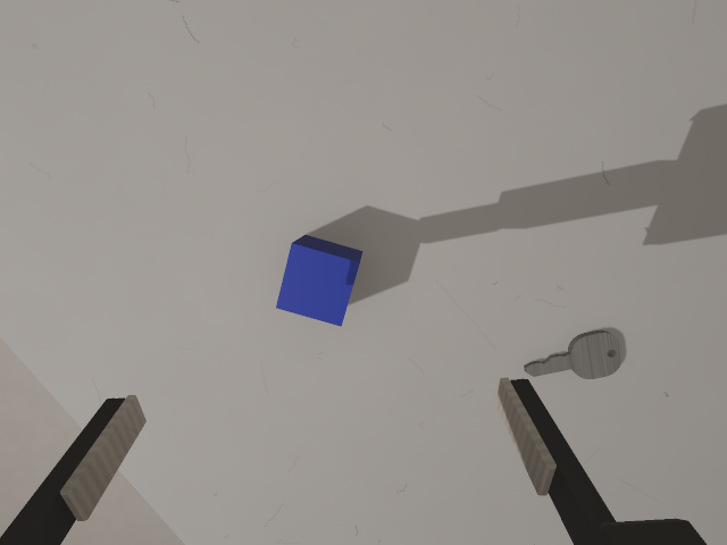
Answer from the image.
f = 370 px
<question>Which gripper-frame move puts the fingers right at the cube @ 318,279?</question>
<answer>left: 0.004m, up: 0.008m, forward: 0.055m</answer>
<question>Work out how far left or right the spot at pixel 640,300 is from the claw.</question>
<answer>right: 0.140m</answer>
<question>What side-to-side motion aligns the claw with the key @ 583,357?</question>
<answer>right: 0.116m</answer>
